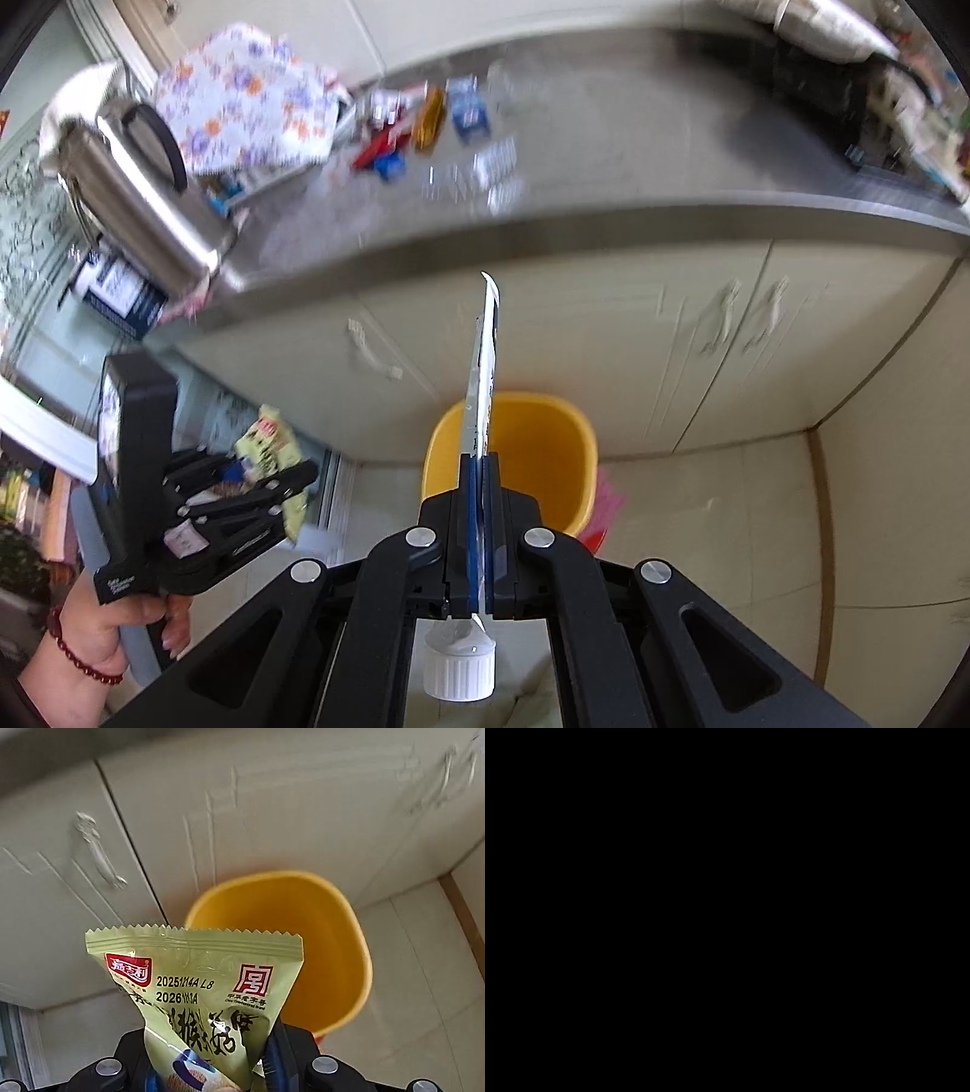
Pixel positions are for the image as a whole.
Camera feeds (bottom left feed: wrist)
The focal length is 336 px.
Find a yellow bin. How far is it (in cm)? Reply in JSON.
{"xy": [306, 920], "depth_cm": 48.9}
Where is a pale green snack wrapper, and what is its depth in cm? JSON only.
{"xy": [197, 992], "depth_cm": 9.9}
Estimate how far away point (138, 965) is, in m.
0.105
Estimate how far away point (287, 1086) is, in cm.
7.0
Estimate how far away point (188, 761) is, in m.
0.244
